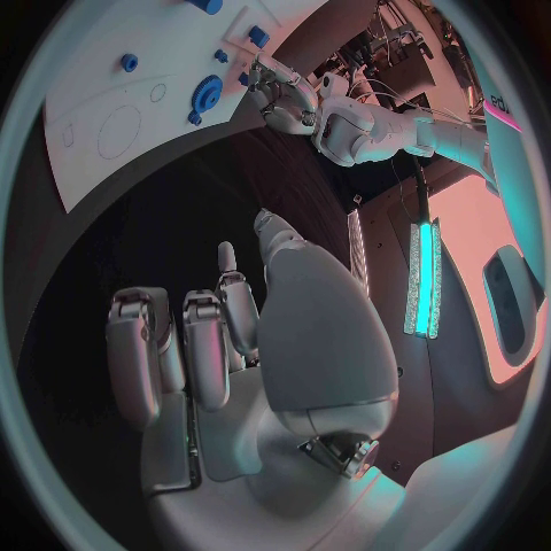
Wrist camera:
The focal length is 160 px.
Let me know the depth of the spot at pixel (361, 194).
(A) 2.45 m (B) 4.78 m
(A)
Please identify which of the spot at pixel (333, 175) and the spot at pixel (381, 255) is nearest the camera.
(A) the spot at pixel (333, 175) (B) the spot at pixel (381, 255)
(B)
Tell me the depth offset from the spot at pixel (402, 253) to the spot at pixel (374, 180).
(A) 2.66 m (B) 1.39 m (C) 0.73 m (D) 0.38 m
(C)
camera to the spot at pixel (388, 262) distance pls
(A) 5.16 m (B) 1.56 m (C) 3.46 m (D) 2.33 m
(B)
